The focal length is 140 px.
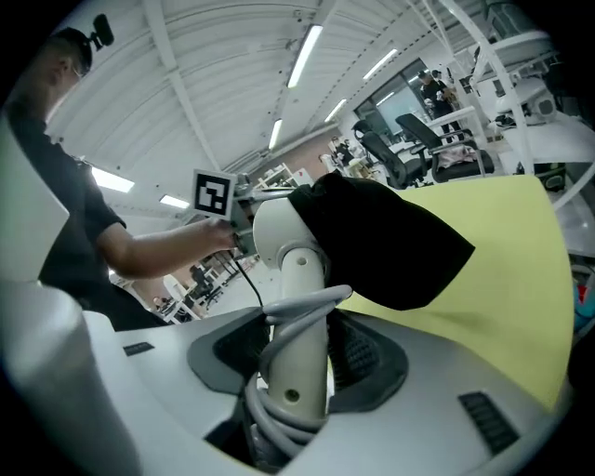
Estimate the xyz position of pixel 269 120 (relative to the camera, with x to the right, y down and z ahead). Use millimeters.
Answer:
(-769, -3093, 2958)

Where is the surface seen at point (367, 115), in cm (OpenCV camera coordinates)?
(245.4, -443.2, 375.2)

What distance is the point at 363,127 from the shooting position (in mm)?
1105

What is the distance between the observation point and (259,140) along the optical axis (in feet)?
12.039

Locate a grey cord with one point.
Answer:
(302, 306)

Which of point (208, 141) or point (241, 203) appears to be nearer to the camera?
point (241, 203)

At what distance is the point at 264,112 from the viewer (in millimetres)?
2552

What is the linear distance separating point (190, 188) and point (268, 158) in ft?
9.142

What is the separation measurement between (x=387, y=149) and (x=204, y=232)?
1.632 meters

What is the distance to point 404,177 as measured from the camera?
45.27 inches

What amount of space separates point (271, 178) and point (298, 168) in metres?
1.115

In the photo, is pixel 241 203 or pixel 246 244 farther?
pixel 246 244

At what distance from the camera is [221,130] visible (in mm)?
2239

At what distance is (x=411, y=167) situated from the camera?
45.92 inches

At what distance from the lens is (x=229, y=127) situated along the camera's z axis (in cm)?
231.2

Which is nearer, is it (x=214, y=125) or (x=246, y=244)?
(x=246, y=244)

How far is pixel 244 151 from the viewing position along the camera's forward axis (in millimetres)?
3622

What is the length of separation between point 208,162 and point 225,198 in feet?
12.825
